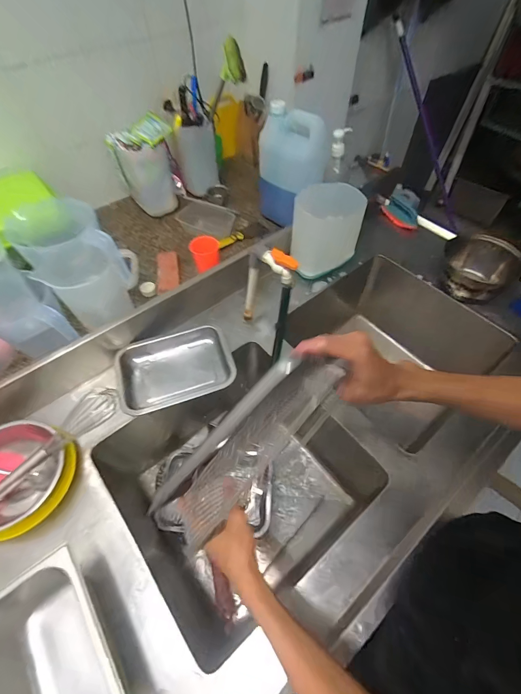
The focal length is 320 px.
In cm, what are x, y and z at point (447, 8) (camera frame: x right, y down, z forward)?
(107.5, -195.0, 185.6)

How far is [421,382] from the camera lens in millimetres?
405

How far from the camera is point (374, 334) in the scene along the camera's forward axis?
121.0cm

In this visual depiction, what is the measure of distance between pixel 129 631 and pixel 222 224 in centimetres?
104.5

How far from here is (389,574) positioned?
0.55 m

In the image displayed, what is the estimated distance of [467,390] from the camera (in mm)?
402

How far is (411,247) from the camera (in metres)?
1.10

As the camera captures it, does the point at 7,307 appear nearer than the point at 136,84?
Yes

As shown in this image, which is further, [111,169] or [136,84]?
[111,169]

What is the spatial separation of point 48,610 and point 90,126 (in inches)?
50.34

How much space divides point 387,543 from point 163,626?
1.333ft

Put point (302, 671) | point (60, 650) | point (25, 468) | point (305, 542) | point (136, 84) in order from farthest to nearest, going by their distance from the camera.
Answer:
point (136, 84)
point (305, 542)
point (25, 468)
point (60, 650)
point (302, 671)

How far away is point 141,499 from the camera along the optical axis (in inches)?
37.20

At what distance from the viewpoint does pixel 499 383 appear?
0.41 m

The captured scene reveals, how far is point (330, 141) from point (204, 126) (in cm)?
42.6

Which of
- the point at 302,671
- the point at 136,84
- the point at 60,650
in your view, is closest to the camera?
the point at 302,671

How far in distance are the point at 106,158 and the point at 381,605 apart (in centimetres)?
141.1

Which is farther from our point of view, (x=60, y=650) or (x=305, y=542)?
(x=305, y=542)

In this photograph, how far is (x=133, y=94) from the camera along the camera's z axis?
1039mm

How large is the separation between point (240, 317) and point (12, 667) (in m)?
0.78

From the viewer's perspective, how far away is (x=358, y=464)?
2.991ft

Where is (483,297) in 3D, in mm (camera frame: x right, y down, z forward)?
(606, -135, 874)

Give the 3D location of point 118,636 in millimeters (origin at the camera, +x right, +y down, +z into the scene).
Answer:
(-232, 474, 527)
